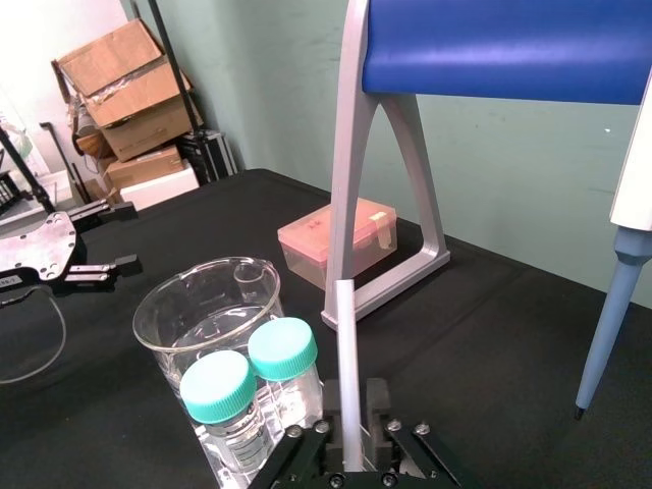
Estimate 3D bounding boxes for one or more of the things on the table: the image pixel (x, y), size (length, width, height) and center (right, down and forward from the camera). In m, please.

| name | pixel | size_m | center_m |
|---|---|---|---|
| bottle with teal cap | [282, 351] | [0.033, 0.030, 0.124] | [-0.012, 0.102, 0.233] |

